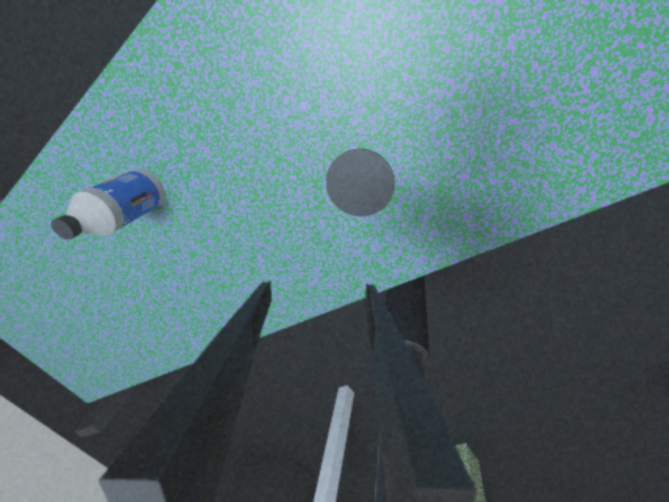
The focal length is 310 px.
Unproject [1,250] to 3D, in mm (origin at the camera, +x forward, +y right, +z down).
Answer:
(691, -732, -1)

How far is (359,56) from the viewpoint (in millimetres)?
368

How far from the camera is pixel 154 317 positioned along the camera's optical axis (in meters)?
0.701

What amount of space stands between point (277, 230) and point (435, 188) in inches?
9.95

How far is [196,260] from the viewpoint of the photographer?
1.928 feet

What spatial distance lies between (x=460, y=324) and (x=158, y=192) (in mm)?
1413

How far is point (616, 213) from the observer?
3.662 ft

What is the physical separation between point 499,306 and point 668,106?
1.215 metres

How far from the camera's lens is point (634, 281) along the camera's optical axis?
122.8 centimetres

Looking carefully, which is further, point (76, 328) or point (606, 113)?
point (76, 328)

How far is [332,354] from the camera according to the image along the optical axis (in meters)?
1.808

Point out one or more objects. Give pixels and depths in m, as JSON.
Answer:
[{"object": "bottle", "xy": [110, 204], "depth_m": 0.428}, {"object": "coaster", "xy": [359, 182], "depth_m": 0.441}]

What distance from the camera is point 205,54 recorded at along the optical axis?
401 millimetres

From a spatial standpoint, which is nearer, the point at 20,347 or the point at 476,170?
the point at 476,170

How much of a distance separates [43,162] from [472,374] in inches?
72.73

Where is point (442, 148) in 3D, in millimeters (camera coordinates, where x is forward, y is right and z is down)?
(400, 137, -131)

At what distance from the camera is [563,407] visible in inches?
64.80
